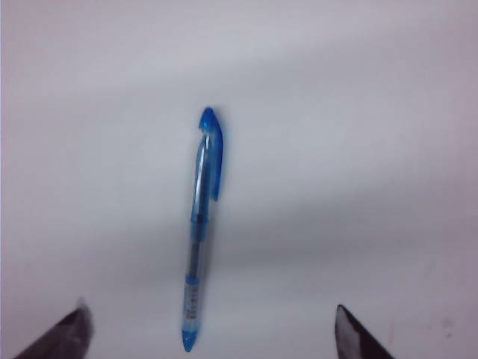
- Which way to the cap at 210,153 from the tool tip, left or right?
- Left
- Would the hand remain short of the cap at 210,153 following a 5 centimeters forward move along its axis?
- Yes
